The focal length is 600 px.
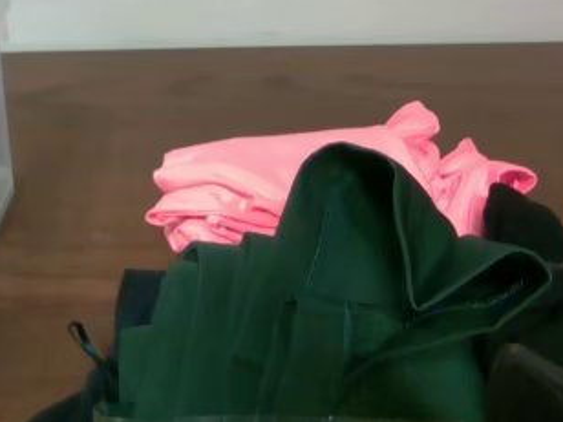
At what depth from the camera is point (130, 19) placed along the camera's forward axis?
558 mm

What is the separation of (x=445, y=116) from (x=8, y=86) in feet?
1.24

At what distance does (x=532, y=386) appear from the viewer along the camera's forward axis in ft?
0.30

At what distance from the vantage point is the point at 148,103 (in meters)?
0.49

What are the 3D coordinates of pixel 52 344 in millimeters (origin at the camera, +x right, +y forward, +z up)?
(-116, 292, -68)

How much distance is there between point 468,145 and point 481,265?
0.20 metres

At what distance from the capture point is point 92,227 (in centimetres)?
36.3

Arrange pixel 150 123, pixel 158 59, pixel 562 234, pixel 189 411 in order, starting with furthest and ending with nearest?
1. pixel 158 59
2. pixel 150 123
3. pixel 562 234
4. pixel 189 411

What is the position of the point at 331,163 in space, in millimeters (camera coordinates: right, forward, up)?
(16, 205, 16)

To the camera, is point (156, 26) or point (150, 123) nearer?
point (150, 123)

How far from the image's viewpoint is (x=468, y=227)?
1.086ft

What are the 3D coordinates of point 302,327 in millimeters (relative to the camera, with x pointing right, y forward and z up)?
(6, 196, -37)

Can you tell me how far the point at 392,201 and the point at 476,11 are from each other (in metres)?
0.47

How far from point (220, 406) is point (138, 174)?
0.26m

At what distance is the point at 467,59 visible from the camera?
59.6 centimetres

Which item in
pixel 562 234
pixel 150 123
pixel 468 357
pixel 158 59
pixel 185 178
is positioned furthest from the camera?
pixel 158 59

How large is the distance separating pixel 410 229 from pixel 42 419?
17.9 centimetres

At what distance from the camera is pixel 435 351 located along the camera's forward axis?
0.676 ft

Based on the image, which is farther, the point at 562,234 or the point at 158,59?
the point at 158,59

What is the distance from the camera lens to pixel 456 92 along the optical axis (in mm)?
541

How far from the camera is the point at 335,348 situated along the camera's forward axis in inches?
7.73

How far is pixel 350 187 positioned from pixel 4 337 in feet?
0.66

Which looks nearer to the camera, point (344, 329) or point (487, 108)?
point (344, 329)
